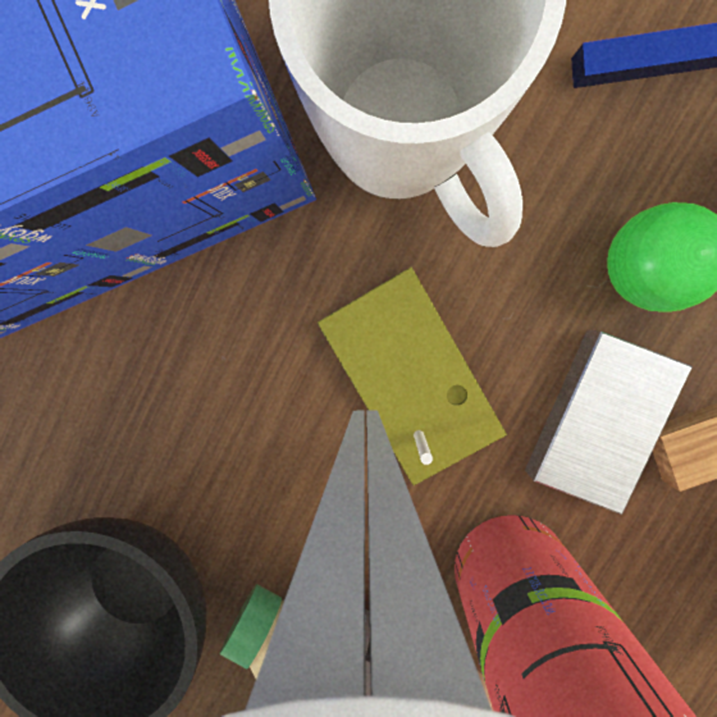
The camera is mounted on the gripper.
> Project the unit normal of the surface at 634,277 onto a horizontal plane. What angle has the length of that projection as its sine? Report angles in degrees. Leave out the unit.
65
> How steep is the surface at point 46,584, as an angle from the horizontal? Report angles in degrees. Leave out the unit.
58
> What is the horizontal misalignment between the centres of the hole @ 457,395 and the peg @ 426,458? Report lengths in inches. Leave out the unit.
1
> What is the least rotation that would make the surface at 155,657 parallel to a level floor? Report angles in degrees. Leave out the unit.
54
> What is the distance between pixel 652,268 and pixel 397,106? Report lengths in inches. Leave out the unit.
5
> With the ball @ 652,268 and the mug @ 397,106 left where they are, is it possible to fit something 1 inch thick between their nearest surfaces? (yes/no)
Yes
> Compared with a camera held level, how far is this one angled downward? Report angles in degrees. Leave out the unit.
83
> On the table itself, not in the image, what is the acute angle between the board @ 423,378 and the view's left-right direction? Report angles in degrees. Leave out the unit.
60
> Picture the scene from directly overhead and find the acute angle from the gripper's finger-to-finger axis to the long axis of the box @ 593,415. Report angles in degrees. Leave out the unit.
68
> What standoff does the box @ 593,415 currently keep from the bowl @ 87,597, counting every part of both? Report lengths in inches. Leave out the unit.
6
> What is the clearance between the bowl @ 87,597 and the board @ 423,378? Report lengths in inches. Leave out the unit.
4
